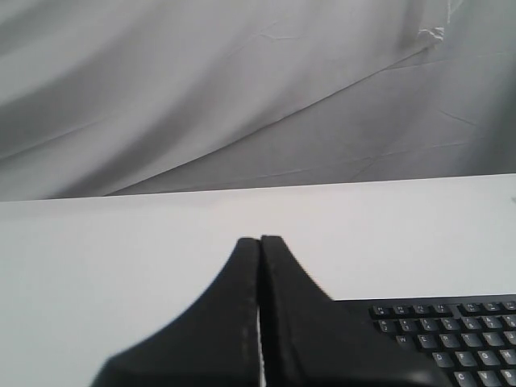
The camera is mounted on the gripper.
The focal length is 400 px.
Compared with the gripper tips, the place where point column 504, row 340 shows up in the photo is lower.
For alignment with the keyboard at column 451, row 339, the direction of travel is right.
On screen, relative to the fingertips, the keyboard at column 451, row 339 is lower.
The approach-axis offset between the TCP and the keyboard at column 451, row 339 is 9 centimetres.
